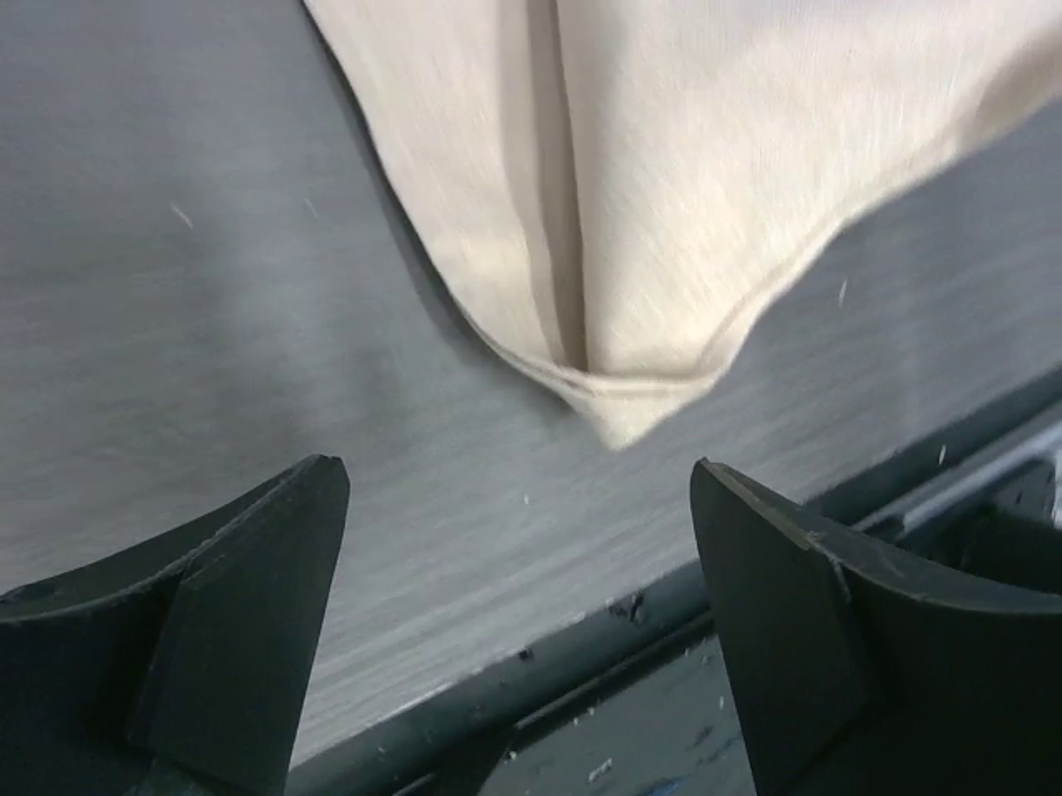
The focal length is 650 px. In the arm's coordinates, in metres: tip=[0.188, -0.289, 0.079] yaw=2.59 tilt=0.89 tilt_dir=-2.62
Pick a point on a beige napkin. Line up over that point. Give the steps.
Beige napkin: at (621, 173)
Spot straight below the gripper: (405, 433)
Gap right in the image: about 0.055 m
Gap up in the image: about 0.081 m
Image right, in the arm's axes = (cos(yaw), sin(yaw)) = (cos(2.59), sin(2.59)) = (-0.852, 0.524)
Image up, in the arm's axes = (-sin(yaw), cos(yaw)) = (-0.524, -0.852)
Move = gap right * image right + gap up * image up = 0.055 * (-0.852, 0.524) + 0.081 * (-0.524, -0.852) = (-0.089, -0.040) m
Target = tip + move = (0.188, -0.289) + (-0.089, -0.040) = (0.099, -0.329) m
Distance to move = sqrt((-0.089)^2 + (-0.040)^2) = 0.098 m
Lined up before the move (within 0.02 m)? 0.098 >= 0.02, so no
